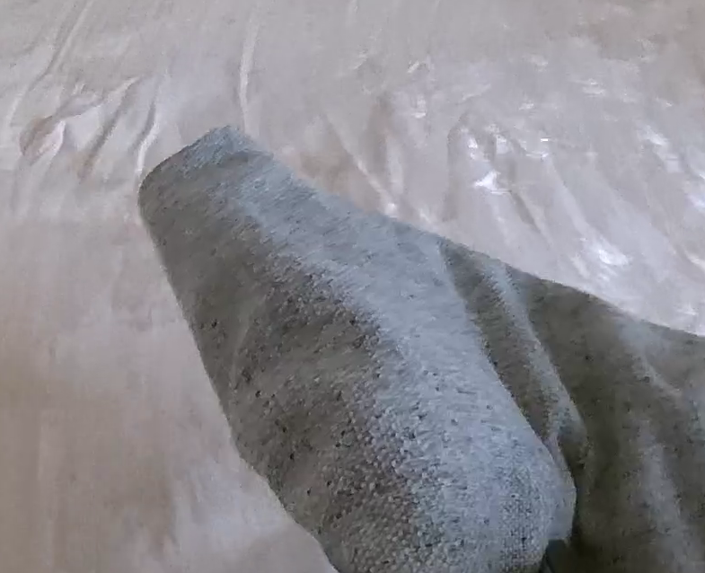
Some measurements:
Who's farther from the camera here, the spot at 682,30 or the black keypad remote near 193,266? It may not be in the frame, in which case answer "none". none
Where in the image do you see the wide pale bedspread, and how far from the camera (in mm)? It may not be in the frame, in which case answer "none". 227,74, 471 mm
